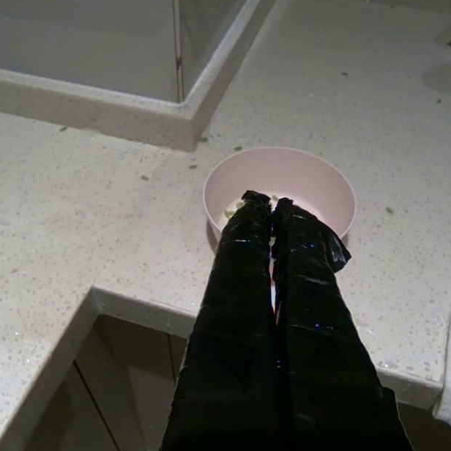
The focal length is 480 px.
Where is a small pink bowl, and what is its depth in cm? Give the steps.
Position in the image: (283, 172)
Endpoints: (203, 193), (353, 191)
Span in pixels = √((353 - 203)² + (193 - 191)²) = 150 px
Physical span ≈ 12.2 cm
Depth = focal length · physical span / span in pixels = 480 · 12.2 / 150 = 39.0 cm
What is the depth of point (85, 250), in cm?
38.9
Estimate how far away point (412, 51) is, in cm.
61.2
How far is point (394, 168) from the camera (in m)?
0.469
